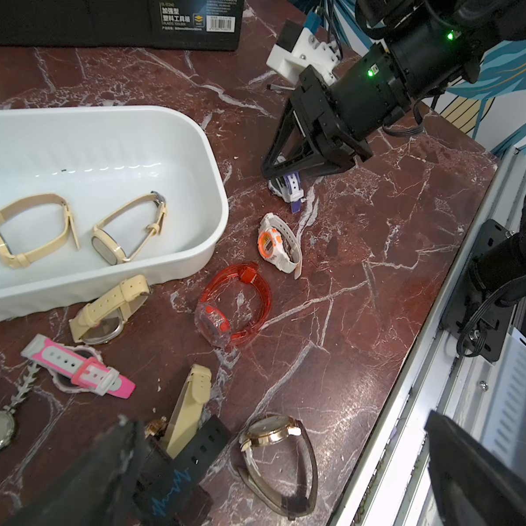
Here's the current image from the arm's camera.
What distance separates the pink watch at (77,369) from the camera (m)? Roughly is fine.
0.21 m.
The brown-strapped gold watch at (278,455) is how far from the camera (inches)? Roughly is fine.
10 in.
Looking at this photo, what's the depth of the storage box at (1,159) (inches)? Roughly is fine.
11 in.
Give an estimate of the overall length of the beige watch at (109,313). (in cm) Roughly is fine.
8 cm.
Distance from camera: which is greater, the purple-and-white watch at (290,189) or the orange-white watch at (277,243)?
The purple-and-white watch.
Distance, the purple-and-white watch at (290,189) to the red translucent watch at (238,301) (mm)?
140 mm.
